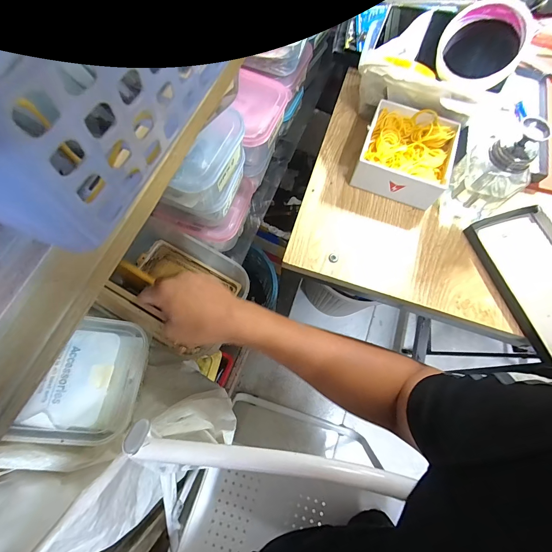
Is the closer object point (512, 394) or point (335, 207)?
point (512, 394)

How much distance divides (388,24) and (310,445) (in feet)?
3.339

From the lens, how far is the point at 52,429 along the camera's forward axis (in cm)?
31.9

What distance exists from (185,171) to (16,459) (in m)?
0.334

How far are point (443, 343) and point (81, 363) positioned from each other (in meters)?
1.033

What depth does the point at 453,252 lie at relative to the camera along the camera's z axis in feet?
1.178

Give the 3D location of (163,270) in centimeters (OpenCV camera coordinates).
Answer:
(-18.3, -0.9, 50.0)

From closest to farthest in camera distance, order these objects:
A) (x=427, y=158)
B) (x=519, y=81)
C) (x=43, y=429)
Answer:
(x=43, y=429) < (x=427, y=158) < (x=519, y=81)

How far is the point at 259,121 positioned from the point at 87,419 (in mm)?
456

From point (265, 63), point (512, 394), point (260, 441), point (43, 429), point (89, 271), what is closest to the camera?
point (89, 271)

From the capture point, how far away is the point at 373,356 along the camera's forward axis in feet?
1.165

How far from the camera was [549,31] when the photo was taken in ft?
1.525

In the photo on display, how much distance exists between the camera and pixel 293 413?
0.959 metres

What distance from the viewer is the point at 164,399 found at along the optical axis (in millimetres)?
412

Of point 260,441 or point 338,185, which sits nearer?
point 338,185

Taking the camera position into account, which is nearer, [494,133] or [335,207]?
[335,207]

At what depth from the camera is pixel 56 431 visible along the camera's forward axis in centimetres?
31.9

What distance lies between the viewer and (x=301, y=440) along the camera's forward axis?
36.65 inches

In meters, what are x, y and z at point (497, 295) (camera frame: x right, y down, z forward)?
(0.250, 0.021, 0.341)

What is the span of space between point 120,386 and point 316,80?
0.689 metres

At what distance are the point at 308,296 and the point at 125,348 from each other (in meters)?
0.763

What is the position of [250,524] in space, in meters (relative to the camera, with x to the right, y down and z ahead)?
(-0.043, 0.422, 0.519)

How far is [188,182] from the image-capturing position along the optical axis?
1.151ft
